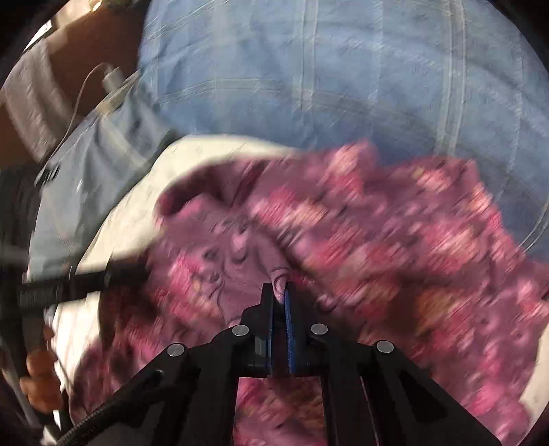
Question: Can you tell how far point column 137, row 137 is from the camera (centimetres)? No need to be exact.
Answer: 33 centimetres

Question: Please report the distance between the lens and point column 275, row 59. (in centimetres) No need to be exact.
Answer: 17 centimetres

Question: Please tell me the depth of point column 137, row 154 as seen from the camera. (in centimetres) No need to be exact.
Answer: 33 centimetres

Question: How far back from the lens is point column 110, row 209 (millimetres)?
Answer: 323 millimetres

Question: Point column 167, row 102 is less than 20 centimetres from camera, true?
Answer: no

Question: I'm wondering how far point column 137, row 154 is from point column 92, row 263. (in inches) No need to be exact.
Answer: 9 inches

